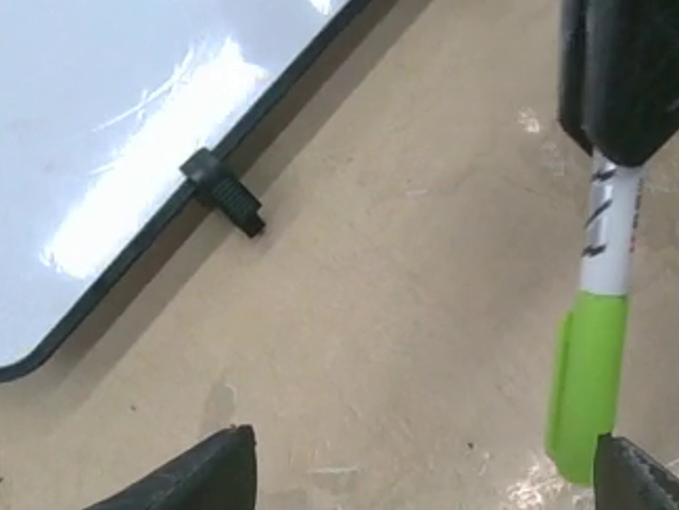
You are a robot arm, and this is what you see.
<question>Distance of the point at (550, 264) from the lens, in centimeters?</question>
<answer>Estimated at 30.2 centimeters.</answer>
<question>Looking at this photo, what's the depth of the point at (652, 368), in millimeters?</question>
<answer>It's about 274 millimeters away.</answer>
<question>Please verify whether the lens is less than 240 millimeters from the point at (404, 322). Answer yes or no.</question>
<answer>No</answer>
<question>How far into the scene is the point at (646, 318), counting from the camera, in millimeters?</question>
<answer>Estimated at 282 millimeters.</answer>
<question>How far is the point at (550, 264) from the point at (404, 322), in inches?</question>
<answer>Close to 2.4 inches.</answer>
